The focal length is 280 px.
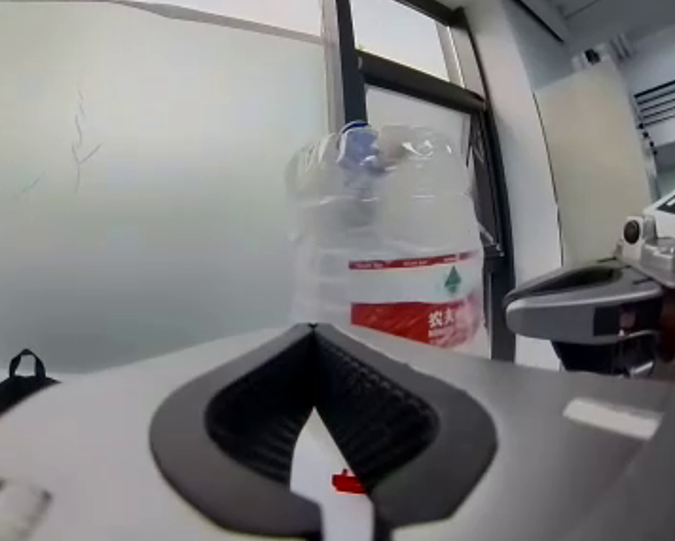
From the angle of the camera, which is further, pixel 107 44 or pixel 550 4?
pixel 550 4

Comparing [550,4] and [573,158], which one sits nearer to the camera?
[573,158]

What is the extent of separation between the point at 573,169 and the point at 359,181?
1.34 m

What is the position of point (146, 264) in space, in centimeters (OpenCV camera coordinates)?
(-53.0, 0.8, 72.0)

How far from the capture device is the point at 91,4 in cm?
48.4

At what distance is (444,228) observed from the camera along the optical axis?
29.3 centimetres

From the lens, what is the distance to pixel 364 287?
0.29 m

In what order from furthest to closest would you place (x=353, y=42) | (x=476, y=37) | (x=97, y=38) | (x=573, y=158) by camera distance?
(x=476, y=37)
(x=573, y=158)
(x=353, y=42)
(x=97, y=38)

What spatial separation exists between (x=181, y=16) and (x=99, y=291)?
944 mm

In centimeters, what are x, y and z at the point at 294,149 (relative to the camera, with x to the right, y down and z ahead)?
(-14.4, -40.6, 89.6)

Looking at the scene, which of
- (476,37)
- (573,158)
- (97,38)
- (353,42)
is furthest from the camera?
(476,37)

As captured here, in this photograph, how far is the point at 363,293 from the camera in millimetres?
295

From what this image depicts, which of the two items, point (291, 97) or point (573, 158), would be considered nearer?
point (291, 97)

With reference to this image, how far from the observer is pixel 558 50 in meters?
1.56

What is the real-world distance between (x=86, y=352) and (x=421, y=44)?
1.99 meters

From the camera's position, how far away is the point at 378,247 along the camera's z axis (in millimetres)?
287

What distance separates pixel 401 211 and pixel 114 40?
1.04 meters

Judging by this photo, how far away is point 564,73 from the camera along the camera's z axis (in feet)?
5.02

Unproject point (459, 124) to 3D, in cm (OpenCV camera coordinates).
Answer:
(67.8, -75.1, 134.1)

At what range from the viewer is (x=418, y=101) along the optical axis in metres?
1.18

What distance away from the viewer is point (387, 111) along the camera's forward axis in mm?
1087

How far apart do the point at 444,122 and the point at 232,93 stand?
1053 millimetres

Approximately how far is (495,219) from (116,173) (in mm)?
1641
